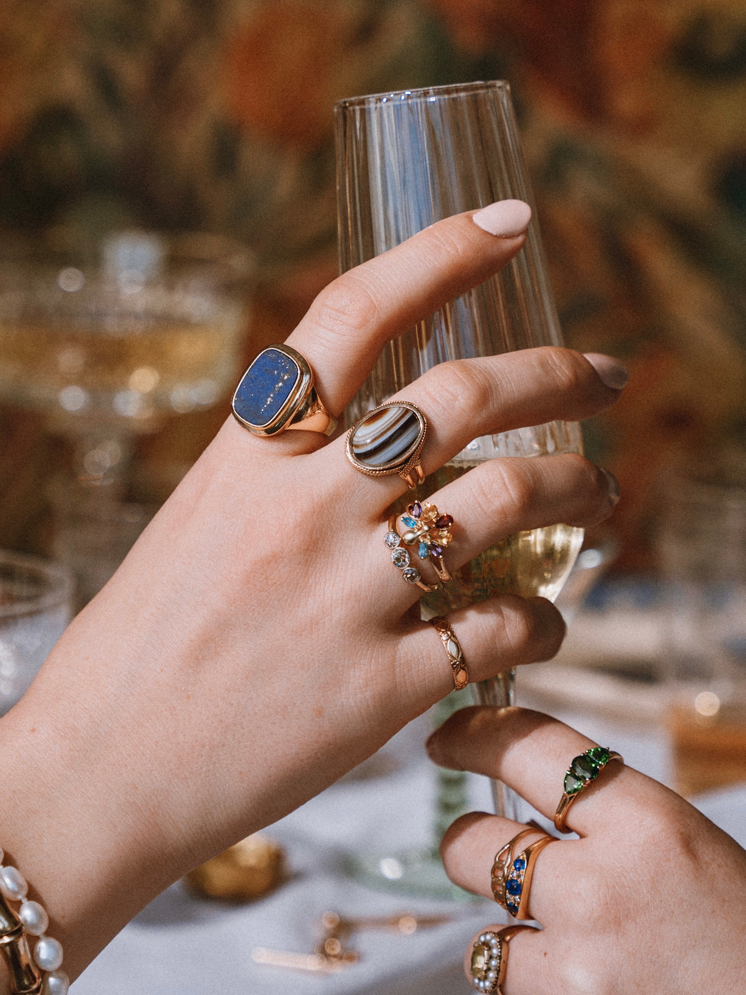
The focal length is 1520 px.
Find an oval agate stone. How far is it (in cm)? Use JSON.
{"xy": [386, 437], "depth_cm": 30.0}
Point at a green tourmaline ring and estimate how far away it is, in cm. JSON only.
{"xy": [582, 779], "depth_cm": 32.8}
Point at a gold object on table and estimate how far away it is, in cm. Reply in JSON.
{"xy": [241, 871], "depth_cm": 43.9}
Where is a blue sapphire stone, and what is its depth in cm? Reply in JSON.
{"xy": [265, 387], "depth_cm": 31.1}
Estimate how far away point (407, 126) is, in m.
0.326
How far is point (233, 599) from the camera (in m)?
0.315
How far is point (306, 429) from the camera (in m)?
0.315
